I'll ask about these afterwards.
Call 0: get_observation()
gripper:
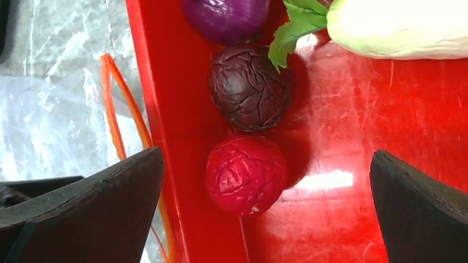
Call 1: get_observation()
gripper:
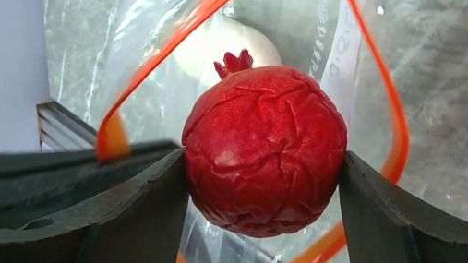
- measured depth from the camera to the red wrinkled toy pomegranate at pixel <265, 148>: 0.116 m
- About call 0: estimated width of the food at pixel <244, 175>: 0.063 m
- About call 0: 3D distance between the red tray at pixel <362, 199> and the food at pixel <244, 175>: 0.102 m
